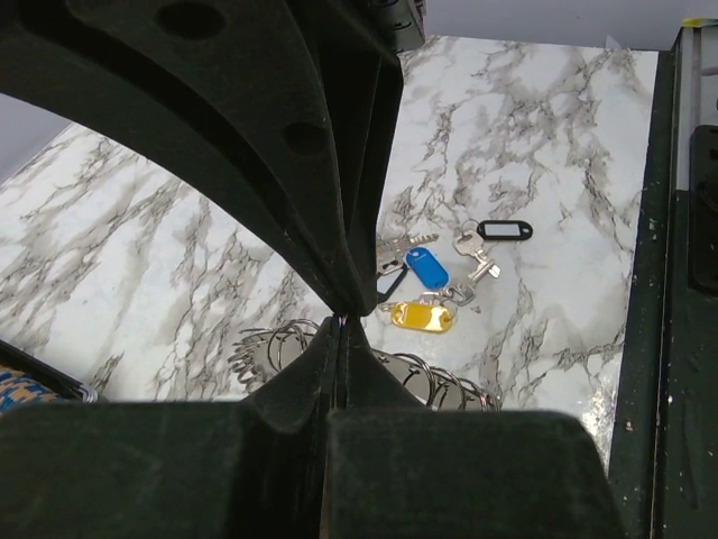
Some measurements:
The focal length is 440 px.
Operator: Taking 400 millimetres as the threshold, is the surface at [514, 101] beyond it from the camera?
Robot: Yes.
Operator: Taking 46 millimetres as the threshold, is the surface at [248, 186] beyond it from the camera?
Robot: Yes.
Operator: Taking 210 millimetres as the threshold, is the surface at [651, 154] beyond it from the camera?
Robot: Yes.
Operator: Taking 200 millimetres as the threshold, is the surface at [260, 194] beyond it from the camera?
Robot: No.
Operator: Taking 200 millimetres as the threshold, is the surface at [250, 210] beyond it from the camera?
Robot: No.
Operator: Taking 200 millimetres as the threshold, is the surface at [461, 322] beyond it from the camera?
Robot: Yes.
